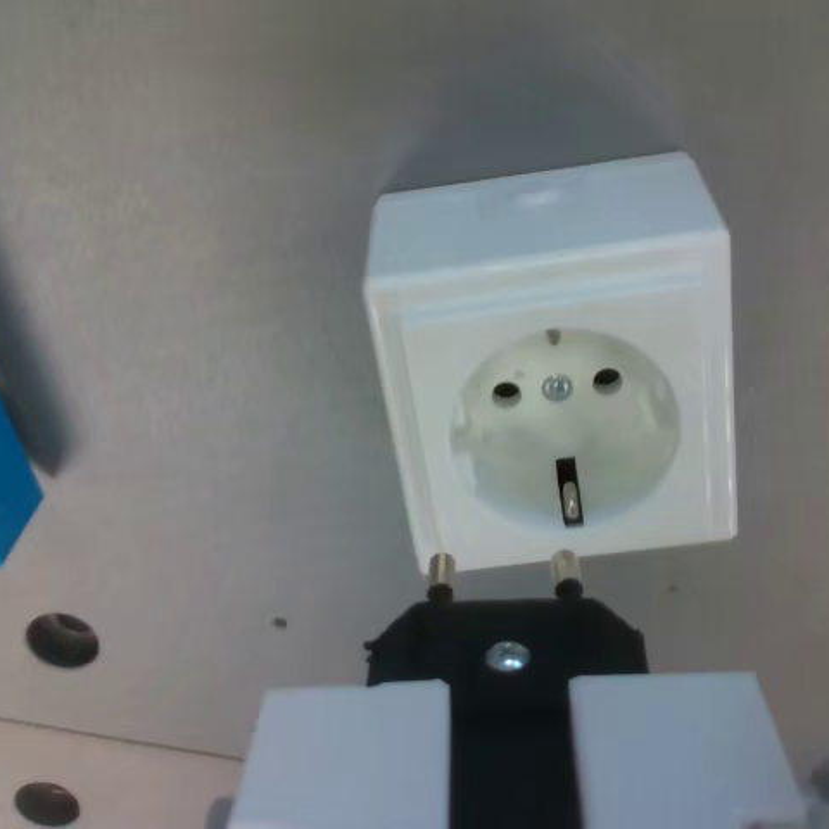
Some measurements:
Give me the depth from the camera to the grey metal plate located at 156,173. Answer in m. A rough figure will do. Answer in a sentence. From the lens, the grey metal plate located at 156,173 is about 0.21 m away.
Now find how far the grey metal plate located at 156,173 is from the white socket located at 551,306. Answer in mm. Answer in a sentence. distance from the white socket located at 551,306 to the grey metal plate located at 156,173 is roughly 91 mm
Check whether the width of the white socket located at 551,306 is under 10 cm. yes
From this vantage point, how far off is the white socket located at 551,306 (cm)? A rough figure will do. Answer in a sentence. The camera is separated from the white socket located at 551,306 by 17 cm.
